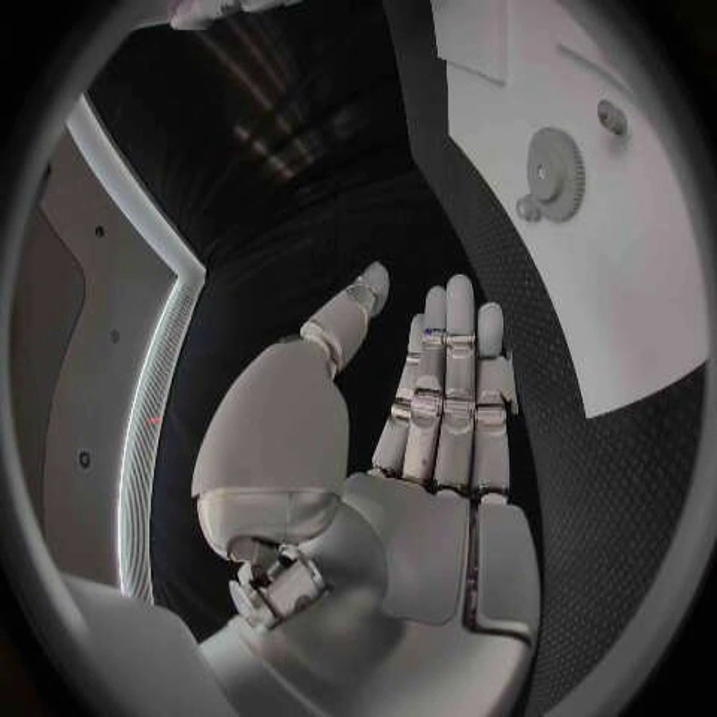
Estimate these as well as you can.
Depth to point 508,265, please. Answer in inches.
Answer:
Approximately 7.6 inches.
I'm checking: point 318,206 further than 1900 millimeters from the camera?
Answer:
No.
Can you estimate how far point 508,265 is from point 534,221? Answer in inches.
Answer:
Roughly 3.0 inches.
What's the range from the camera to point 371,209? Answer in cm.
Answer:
93.1 centimeters.
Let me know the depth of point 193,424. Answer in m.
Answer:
The camera is 0.930 meters from point 193,424.
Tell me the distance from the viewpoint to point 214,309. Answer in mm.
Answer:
Its depth is about 1170 millimeters.
